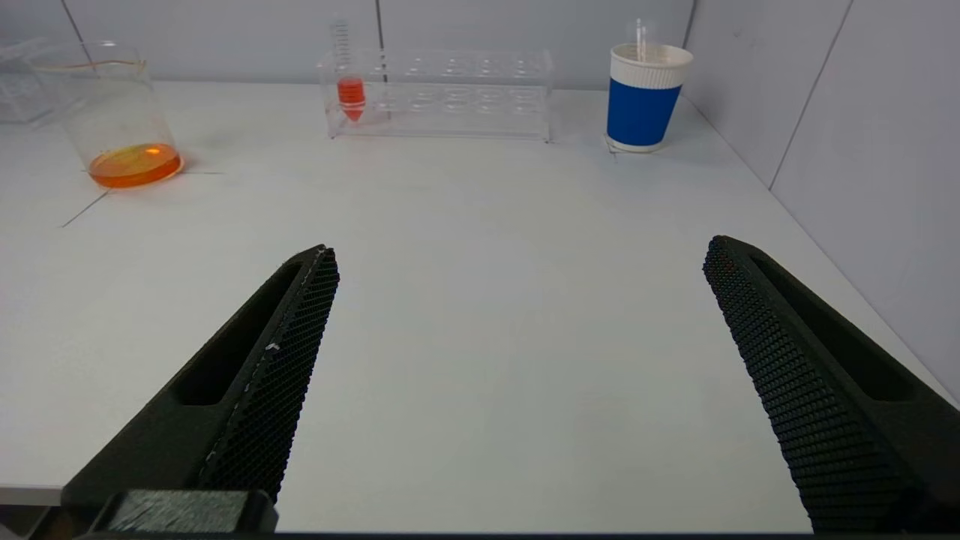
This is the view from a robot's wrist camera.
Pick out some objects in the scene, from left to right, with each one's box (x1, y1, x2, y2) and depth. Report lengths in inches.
1. clear plastic beaker: [26, 41, 183, 188]; 15.2 in
2. clear test tube rack: [318, 50, 553, 141]; 23.5 in
3. clear plastic tube: [330, 16, 366, 122]; 20.0 in
4. blue paper cup: [607, 44, 693, 152]; 17.9 in

